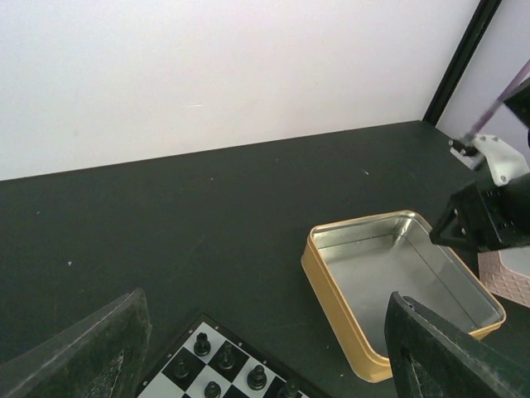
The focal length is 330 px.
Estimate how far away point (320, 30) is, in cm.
59.0
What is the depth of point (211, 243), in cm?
46.2
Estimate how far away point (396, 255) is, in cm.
48.0
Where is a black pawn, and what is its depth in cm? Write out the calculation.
Position in the image: (201, 347)
Edge pixels: (202, 332), (202, 356)
Span in pixels = 356 − 332 = 24 px
Actual span ≈ 2.5 cm
Distance = focal length × actual span ÷ span in pixels = 330 × 2.5 ÷ 24 = 34.4 cm
